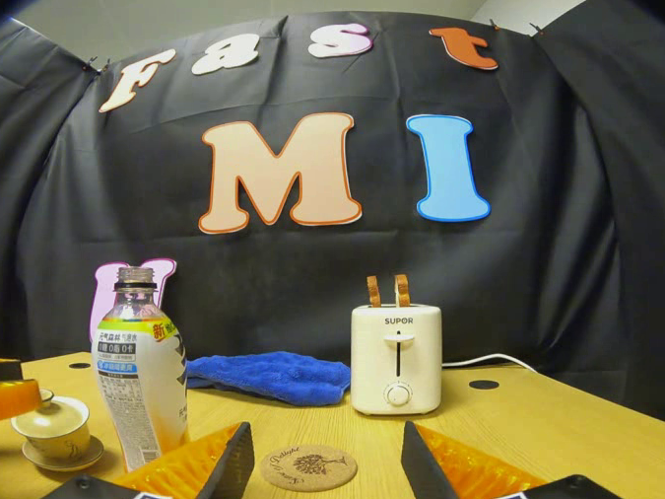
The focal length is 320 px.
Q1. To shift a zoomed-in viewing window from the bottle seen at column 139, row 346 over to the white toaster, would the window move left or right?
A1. right

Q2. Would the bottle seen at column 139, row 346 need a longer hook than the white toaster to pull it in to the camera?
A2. no

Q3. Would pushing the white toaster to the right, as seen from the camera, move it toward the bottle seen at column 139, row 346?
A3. no

